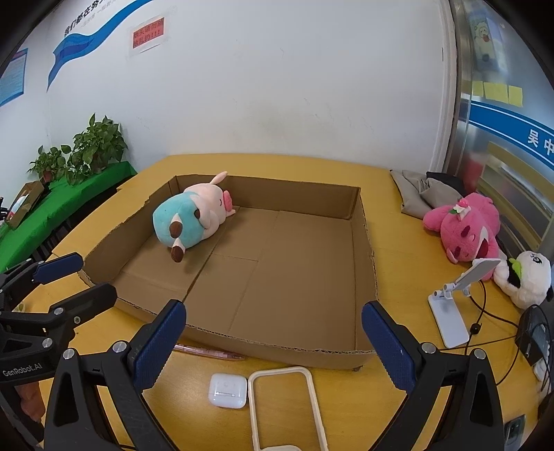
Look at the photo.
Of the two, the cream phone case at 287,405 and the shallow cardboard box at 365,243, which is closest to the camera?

cream phone case

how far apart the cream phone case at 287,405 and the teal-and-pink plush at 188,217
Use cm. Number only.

31.4

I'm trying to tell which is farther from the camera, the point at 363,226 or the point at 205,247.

point at 205,247

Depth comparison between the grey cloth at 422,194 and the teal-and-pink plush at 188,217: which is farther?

grey cloth

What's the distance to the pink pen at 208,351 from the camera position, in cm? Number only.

23.1

